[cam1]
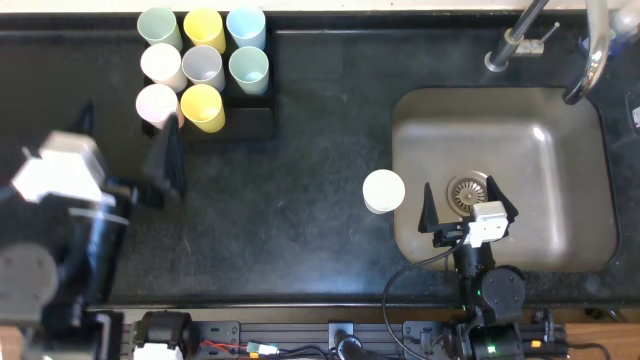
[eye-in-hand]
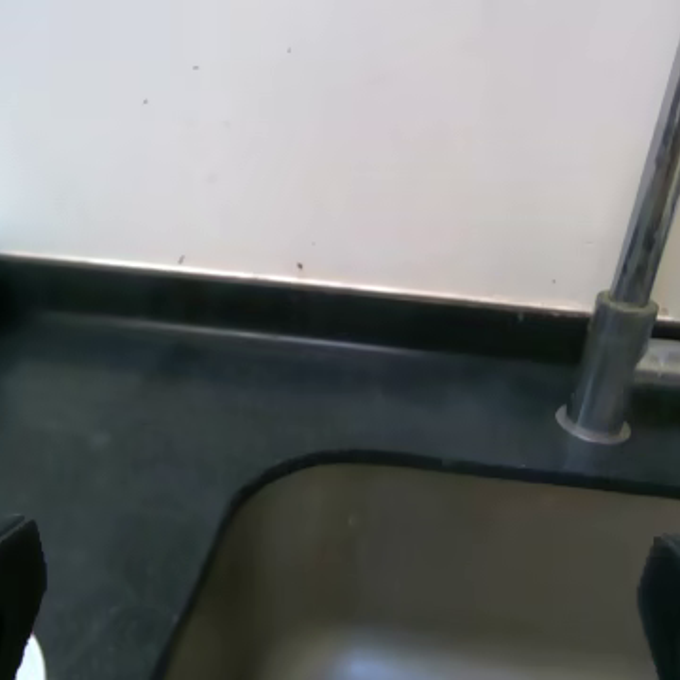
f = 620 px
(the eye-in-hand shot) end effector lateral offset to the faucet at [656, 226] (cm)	right: 17.1
